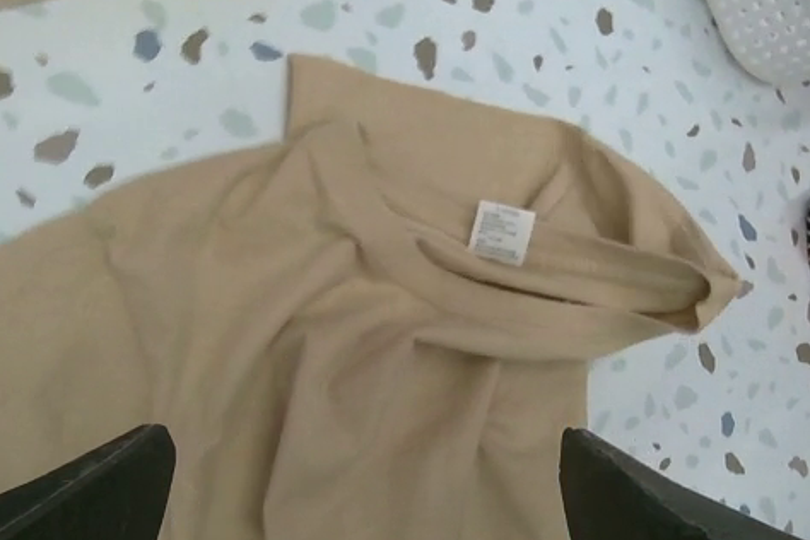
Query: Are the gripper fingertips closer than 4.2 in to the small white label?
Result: No.
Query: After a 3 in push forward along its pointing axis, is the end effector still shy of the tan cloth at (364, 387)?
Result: Yes.
